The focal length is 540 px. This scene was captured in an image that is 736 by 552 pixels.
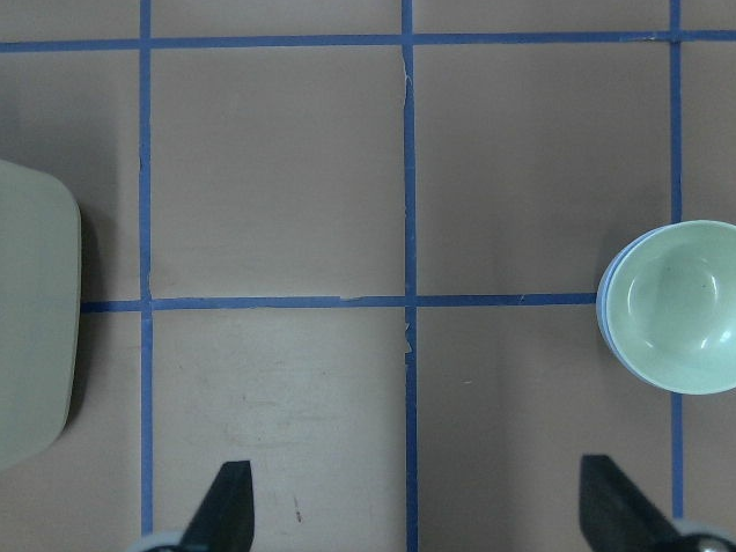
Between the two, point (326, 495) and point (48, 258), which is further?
point (326, 495)

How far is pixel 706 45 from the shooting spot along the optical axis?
0.486 metres

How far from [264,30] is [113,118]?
160mm

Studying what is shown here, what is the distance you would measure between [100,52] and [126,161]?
0.339 feet

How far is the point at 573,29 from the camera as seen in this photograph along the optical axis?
488 mm

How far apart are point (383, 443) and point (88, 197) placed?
351 millimetres

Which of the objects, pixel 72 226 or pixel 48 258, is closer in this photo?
pixel 48 258

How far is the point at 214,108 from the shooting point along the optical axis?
49.2 cm

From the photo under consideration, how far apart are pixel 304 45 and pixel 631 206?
332 mm

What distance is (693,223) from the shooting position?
41.5cm

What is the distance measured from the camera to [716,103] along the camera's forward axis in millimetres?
486

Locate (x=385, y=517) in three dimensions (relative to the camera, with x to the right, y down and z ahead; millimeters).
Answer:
(16, 220, 487)

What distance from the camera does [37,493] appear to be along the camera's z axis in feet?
1.612

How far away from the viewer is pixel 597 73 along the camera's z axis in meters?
0.487

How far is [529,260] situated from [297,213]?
0.706 ft

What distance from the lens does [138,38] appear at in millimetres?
493

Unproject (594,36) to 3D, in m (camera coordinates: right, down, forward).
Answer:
(0.206, -0.218, 0.487)

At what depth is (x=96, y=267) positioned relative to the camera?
493 mm

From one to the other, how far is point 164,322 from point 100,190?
0.135m

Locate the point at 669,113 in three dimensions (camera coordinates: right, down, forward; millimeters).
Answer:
(274, -148, 487)

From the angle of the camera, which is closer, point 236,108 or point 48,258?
point 48,258
